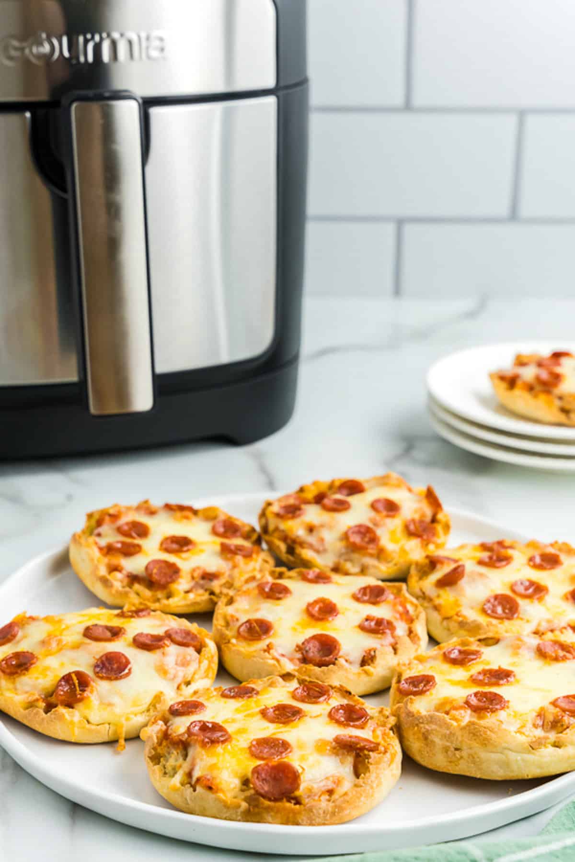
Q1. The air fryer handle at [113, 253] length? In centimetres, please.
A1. 15.2 centimeters

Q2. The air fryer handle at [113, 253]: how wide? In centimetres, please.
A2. 3.4 centimeters

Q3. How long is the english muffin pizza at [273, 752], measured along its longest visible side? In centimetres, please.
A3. 9.7 centimeters

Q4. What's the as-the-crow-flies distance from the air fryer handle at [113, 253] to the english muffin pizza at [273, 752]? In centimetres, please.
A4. 28.3 centimeters

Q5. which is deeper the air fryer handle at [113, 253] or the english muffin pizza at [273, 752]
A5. the air fryer handle

